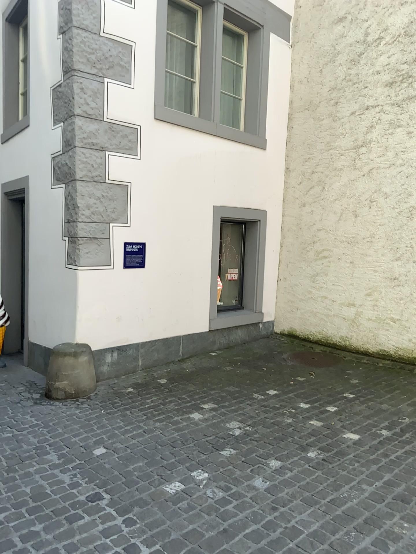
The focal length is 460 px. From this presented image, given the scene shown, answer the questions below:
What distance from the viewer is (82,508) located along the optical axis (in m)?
2.50

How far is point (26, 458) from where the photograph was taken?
3109 millimetres

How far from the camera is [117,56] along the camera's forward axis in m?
4.61

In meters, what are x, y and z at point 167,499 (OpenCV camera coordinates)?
(-0.23, 1.24, 2.56)

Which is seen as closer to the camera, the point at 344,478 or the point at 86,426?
the point at 344,478

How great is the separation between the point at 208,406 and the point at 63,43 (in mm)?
3534

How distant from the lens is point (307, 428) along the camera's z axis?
3.47m

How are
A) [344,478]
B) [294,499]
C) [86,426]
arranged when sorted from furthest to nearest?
[86,426], [344,478], [294,499]

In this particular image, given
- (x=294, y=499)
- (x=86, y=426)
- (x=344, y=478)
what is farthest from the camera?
(x=86, y=426)

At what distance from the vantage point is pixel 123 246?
190 inches

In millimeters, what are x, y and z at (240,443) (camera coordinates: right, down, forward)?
(220, 1173, 3229)

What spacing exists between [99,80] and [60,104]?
1.48 feet

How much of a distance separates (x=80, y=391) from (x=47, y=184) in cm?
217

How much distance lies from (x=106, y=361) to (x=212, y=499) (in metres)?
2.72

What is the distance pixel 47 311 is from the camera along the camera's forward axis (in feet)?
16.3

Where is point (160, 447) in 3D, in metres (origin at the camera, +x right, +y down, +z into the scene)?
(-0.33, 1.19, 3.19)

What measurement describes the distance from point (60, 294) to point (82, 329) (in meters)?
0.56

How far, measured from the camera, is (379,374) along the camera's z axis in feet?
16.2

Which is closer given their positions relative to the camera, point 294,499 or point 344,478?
point 294,499

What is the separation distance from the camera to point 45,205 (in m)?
4.91

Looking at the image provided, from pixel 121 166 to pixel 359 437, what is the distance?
334 cm

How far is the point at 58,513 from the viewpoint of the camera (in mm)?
2467
